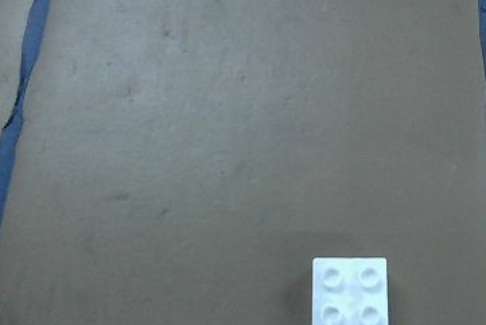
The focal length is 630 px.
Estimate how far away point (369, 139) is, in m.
0.308
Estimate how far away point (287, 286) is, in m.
0.284
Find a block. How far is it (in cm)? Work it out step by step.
Position in the image: (349, 285)
Edge pixels: (313, 298), (387, 298)
Size in pixels = 387 − 313 = 74 px
Physical size ≈ 3.1 cm
Distance = focal length × physical size ÷ size in pixels = 630 × 3.1 ÷ 74 = 26.4 cm
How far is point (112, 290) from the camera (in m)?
0.284
